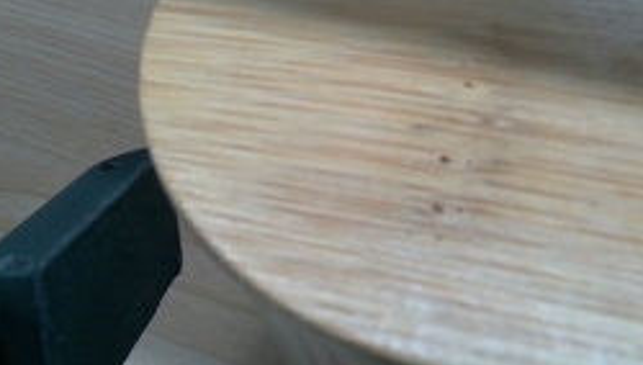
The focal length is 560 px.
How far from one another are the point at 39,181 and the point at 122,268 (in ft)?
0.43

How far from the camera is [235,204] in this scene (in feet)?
0.22

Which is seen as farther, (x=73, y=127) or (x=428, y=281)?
(x=73, y=127)

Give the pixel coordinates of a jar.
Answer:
(520, 127)

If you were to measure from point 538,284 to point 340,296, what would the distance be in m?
0.02

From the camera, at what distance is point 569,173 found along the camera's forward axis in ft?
0.24

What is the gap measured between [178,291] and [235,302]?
0.056ft

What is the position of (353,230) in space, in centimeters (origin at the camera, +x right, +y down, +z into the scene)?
(0.4, 0.6, 7.3)

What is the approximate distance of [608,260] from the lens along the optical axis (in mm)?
67

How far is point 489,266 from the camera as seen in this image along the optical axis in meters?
0.07

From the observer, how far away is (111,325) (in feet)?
0.27

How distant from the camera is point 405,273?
6.9cm

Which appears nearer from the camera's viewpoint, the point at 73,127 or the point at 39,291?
the point at 39,291

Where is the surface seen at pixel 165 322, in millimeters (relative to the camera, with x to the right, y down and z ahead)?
(-42, 38, 162)

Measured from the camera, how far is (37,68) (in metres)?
0.23

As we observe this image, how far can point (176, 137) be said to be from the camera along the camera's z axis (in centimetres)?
7.0

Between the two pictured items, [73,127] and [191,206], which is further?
[73,127]

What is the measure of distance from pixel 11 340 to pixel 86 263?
0.45 inches
